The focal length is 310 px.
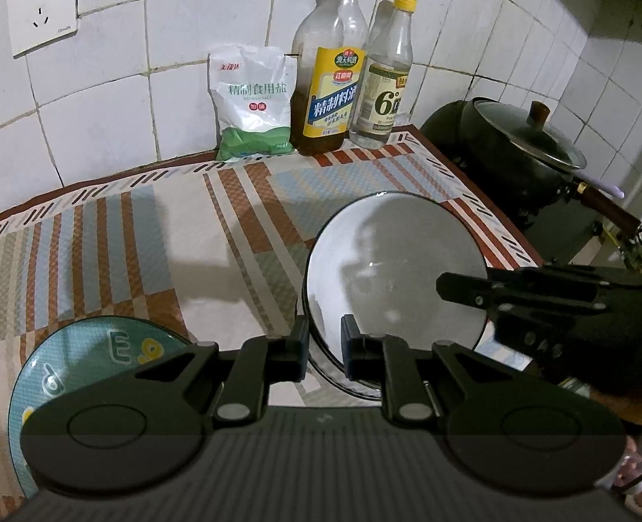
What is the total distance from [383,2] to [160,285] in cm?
45.5

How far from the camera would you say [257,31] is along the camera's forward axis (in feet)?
0.967

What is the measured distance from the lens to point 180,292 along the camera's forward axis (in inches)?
10.36

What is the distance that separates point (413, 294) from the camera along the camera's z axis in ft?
0.696

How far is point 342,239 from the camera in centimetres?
20.6

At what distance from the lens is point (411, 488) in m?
0.039

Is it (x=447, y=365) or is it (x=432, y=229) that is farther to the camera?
(x=432, y=229)

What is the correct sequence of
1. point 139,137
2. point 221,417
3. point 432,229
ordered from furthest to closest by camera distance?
1. point 139,137
2. point 432,229
3. point 221,417

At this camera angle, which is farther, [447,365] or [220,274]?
[220,274]

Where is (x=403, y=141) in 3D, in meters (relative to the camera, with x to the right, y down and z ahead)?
(0.145, -0.209, 0.502)

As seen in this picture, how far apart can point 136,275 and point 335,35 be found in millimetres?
341

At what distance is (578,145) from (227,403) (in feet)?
4.052

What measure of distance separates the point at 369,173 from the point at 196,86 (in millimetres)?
262

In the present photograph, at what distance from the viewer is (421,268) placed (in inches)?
8.38

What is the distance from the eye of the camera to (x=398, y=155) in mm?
467

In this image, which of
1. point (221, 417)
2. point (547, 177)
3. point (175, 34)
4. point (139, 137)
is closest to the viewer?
point (221, 417)

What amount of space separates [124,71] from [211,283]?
265 mm

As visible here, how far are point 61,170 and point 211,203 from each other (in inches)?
9.11

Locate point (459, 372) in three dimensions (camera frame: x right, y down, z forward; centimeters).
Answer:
(3.7, 3.0, 7.3)

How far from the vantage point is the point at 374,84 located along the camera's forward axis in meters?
0.378

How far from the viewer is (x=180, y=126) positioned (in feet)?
1.152

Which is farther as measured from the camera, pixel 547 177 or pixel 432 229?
pixel 547 177

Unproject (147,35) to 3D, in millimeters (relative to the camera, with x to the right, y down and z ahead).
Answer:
(-192, -245, 232)
